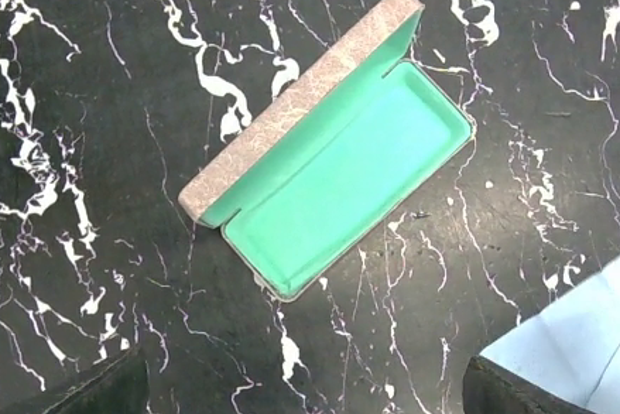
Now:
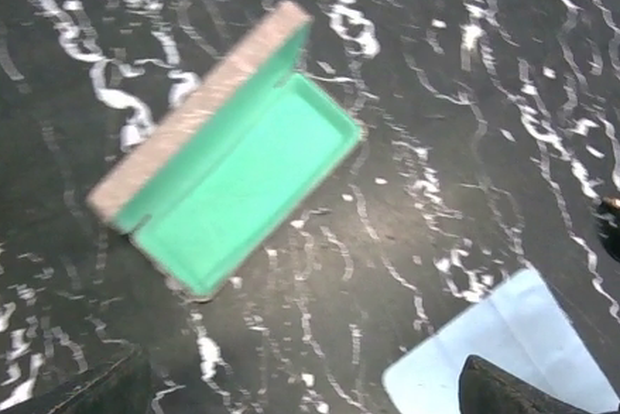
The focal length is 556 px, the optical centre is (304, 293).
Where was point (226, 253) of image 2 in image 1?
[315, 253]
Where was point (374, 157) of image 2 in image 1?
[485, 157]
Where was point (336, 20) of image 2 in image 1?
[456, 2]
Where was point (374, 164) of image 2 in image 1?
[484, 165]
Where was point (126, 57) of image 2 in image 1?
[229, 42]
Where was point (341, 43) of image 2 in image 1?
[459, 28]
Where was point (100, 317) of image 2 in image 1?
[185, 307]
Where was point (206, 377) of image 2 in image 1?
[286, 378]
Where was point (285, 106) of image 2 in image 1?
[391, 98]
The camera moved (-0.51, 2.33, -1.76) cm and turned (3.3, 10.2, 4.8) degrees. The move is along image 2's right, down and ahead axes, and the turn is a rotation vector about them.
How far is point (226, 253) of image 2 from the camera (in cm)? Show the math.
Same point in image 1: (315, 253)
Lens distortion: small
Without the rotation = (315, 253) rotated by (-3.3, -10.2, -4.8) degrees = (213, 288)
Parallax in y = 288 - 253 = 35 px
Pixels from centre = 288 - 293 = -5 px
Depth = (focal length * move down - pixels from centre * move ahead) / parallax = (556 * 2.33 - (-5) * (-1.76)) / 35 = (1295.48 - 8.8) / 35 = 1286.68 / 35 = 36.8 cm
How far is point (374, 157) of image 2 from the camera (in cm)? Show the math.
Same point in image 1: (485, 157)
Lens distortion: small
Without the rotation = (485, 157) rotated by (-3.3, -10.2, -4.8) degrees = (369, 185)
Parallax in y = 185 - 157 = 28 px
Pixels from centre = 185 - 293 = -108 px
Depth = (focal length * move down - pixels from centre * move ahead) / parallax = (556 * 2.33 - (-108) * (-1.76)) / 28 = (1295.48 - 190.08) / 28 = 1105.4 / 28 = 39.5 cm
